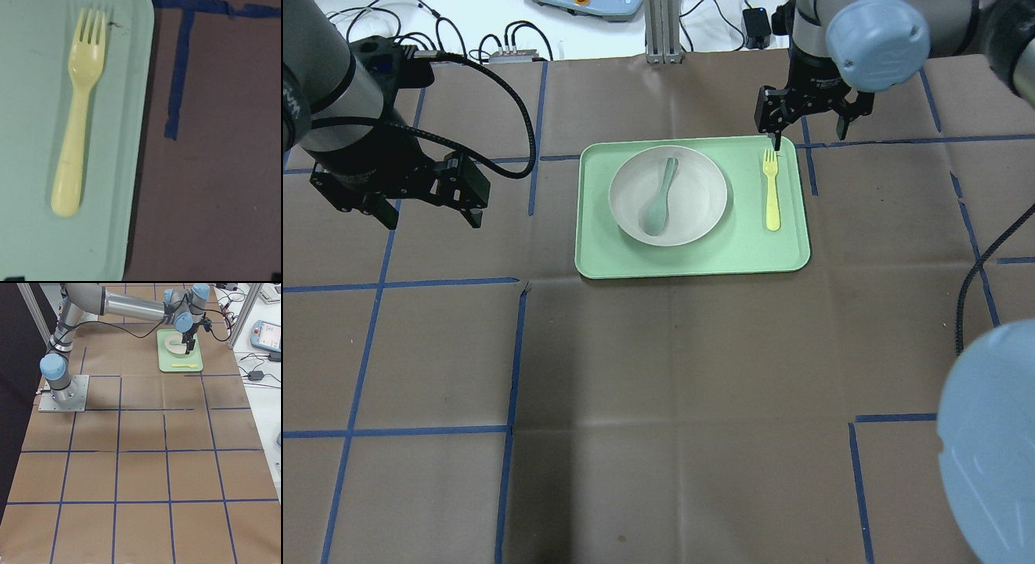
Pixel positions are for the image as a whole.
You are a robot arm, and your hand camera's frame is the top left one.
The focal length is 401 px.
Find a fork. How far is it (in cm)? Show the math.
Pixel: (77, 132)
Edge pixels: (62, 216), (94, 8)
Size in the image = sqrt((94 - 62)**2 + (216 - 8)**2) = 210 px
Actual size ~ 16.2 cm
Distance from the camera = focal length * actual size / size in the image = 401 * 16.2 / 210 = 30.9 cm
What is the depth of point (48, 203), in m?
0.323
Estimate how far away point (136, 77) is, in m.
0.305
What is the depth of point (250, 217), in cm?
33.7
